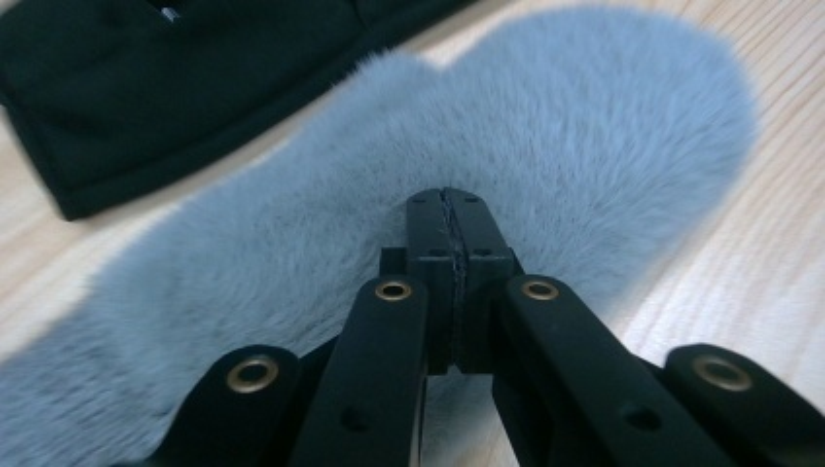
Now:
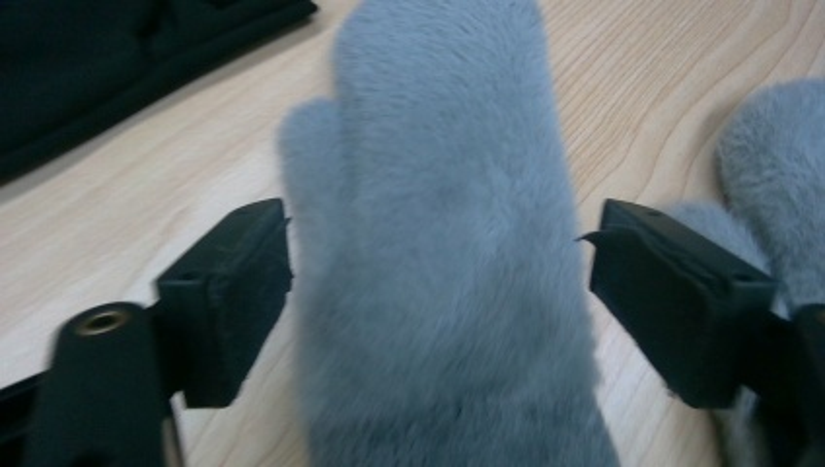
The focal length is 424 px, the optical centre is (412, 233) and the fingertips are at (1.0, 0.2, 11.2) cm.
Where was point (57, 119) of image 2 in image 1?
[272, 92]
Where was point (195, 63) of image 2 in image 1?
[405, 27]
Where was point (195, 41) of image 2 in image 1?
[407, 2]
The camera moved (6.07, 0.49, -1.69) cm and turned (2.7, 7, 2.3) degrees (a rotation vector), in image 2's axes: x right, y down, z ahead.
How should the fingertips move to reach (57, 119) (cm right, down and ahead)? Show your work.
In image 1: (272, 92)
Lens distortion: small
With the camera's turn undone = (272, 92) rotated by (-2.7, -7, -2.3) degrees = (209, 114)
Parallax in x = 209 - 57 = 152 px
Pixels from centre = 209 - 412 = -203 px
Depth = (focal length * move right - pixels from centre * move ahead) / parallax = (424 * 6.07 - (-203) * (-1.69)) / 152 = (2573.68 - 343.07) / 152 = 2230.61 / 152 = 14.7 cm
Right of the camera ≈ -12.5 cm
Down from the camera ≈ -4.0 cm
From the fingertips = (right, down, depth) - fingertips = (-12.5, -4.0, 14.7) - (1.0, 0.2, 11.2) = (-13.5, -4.2, 3.5) cm
Is that point where the fingertips would close? no
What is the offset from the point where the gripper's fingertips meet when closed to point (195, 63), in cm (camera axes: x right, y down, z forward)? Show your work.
In image 1: (405, 27)
Lens distortion: small
With the camera's turn undone = (405, 27) rotated by (-2.7, -7, -2.3) degrees = (346, 51)
Parallax in x = 346 - 195 = 151 px
Pixels from centre = 346 - 412 = -66 px
Depth = (focal length * move right - pixels from centre * move ahead) / parallax = (424 * 6.07 - (-66) * (-1.69)) / 151 = (2573.68 - 111.54) / 151 = 2462.14 / 151 = 16.3 cm
Right of the camera = (x - centre x) * depth / focal length = (195 - 412) * 16.3 / 424 = -8.3 cm
Down from the camera = (y - centre y) * depth / focal length = (63 - 233) * 16.3 / 424 = -6.5 cm
From the fingertips = (right, down, depth) - fingertips = (-8.3, -6.5, 16.3) - (1.0, 0.2, 11.2) = (-9.3, -6.7, 5.1) cm
Is that point where the fingertips would close? no
